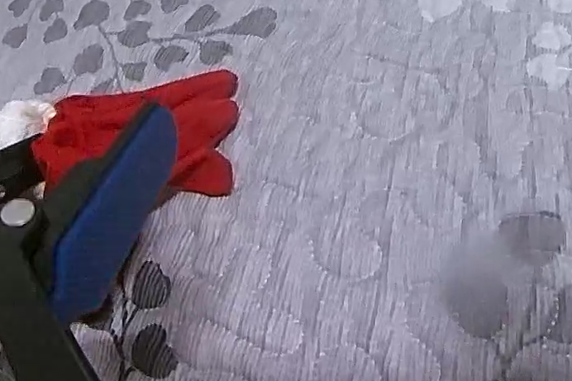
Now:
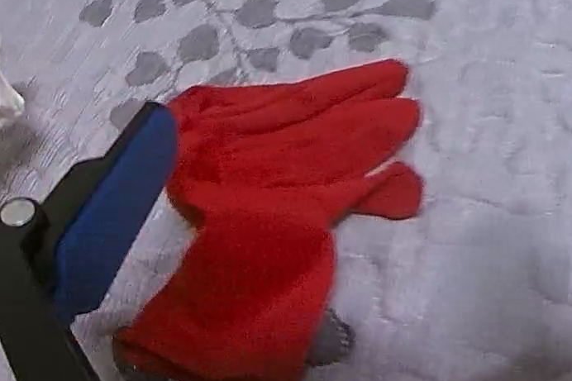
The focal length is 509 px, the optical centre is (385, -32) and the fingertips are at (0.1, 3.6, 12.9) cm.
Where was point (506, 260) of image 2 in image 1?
[294, 234]
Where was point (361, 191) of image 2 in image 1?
[176, 172]
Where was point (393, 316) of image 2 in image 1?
[200, 273]
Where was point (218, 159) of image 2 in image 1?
[80, 144]
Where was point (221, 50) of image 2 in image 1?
[104, 65]
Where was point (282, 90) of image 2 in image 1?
[135, 96]
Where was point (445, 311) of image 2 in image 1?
[240, 272]
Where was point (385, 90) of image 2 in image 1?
[214, 94]
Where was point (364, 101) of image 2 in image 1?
[194, 103]
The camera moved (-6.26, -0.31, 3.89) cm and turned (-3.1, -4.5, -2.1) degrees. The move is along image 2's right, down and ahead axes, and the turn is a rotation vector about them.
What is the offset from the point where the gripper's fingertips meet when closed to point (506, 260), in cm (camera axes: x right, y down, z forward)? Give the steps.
Match in image 1: (294, 234)
Lens distortion: too large to triangulate
Estimated depth ≈ 13.9 cm
Right of the camera ≈ 3.8 cm
Down from the camera ≈ 9.3 cm
Offset = (right, down, depth) − fingertips = (3.8, 9.3, 13.9) − (0.1, 3.6, 12.9) = (3.7, 5.7, 1.0) cm
Between the fingers? no
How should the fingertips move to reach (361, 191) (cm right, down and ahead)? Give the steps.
Match in image 1: (176, 172)
Lens distortion: too large to triangulate
Estimated depth ≈ 15.1 cm
Right of the camera ≈ -0.8 cm
Down from the camera ≈ 7.1 cm
Offset = (right, down, depth) − fingertips = (-0.8, 7.1, 15.1) − (0.1, 3.6, 12.9) = (-0.9, 3.5, 2.2) cm
Between the fingers? no
